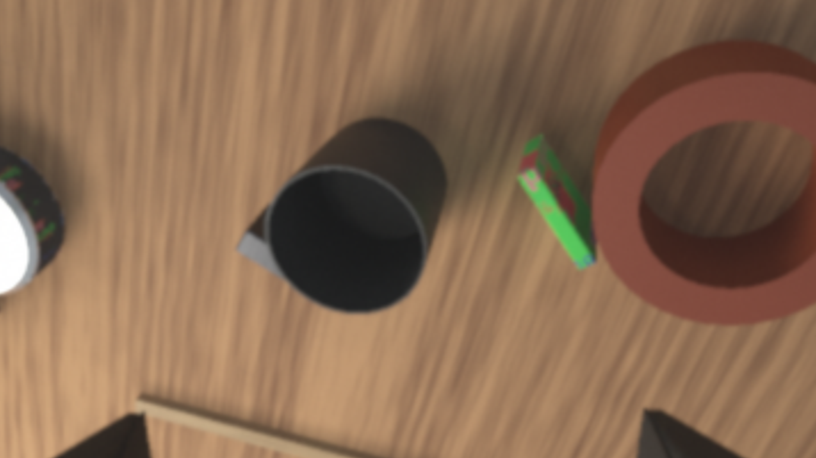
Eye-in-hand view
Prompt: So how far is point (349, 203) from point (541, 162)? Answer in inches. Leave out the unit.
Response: 4.3

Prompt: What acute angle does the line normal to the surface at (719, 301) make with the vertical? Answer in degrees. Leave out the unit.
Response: 0

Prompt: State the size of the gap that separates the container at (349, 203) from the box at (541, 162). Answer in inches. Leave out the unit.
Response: 1.6

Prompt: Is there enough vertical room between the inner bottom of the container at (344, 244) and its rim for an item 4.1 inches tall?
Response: No.

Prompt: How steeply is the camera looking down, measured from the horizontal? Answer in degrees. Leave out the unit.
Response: 60

